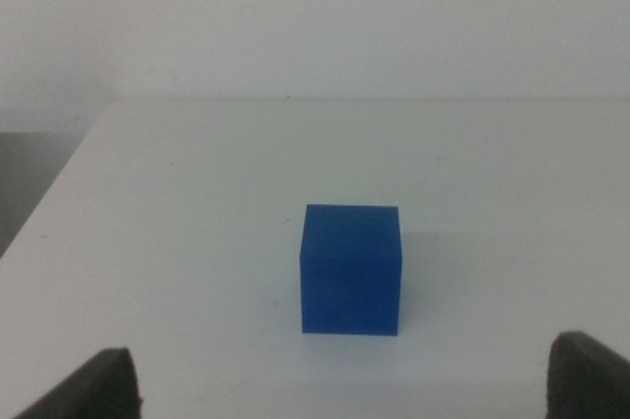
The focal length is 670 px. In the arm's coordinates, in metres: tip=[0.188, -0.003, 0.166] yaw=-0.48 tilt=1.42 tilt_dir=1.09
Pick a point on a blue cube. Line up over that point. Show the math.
Blue cube: pixel (353, 268)
Going straight down, the gripper lands: below the image
Gap right in the image ≈ 0.008 m
Gap up in the image ≈ 0.182 m
Image right, in the arm's axes = (cos(yaw), sin(yaw)) = (cos(-0.48), sin(-0.48)) = (0.887, -0.462)
Image up, in the arm's axes = (-sin(yaw), cos(yaw)) = (0.462, 0.887)
Move = gap right · image right + gap up · image up = 0.008 · (0.887, -0.462) + 0.182 · (0.462, 0.887) = (0.091, 0.158) m
Target = tip + move = (0.188, -0.003) + (0.091, 0.158) = (0.279, 0.155) m
Length of the move = √(0.091² + 0.158²) = 0.182 m
Lined up to begin with (within 0.02 m)? 0.182 ≥ 0.02, so no
